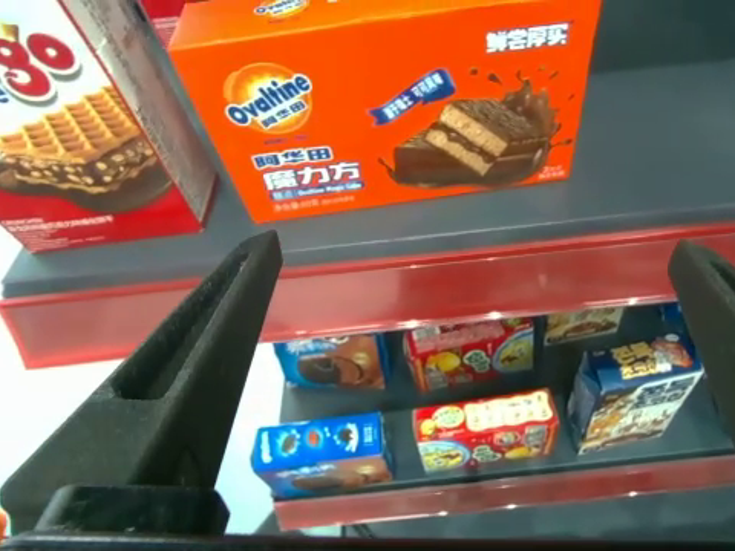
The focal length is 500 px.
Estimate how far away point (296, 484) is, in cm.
45.8
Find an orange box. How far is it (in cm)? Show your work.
Location: (378, 101)
Endpoints: (198, 110), (581, 110)
Span in the image = 581 - 198 = 383 px
Real span ≈ 14.9 cm
Depth = focal length · real span / span in the image = 500 · 14.9 / 383 = 19.5 cm
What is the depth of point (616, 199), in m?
0.219
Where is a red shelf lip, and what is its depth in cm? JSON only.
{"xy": [688, 475], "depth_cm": 49.9}
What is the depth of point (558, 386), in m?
0.531
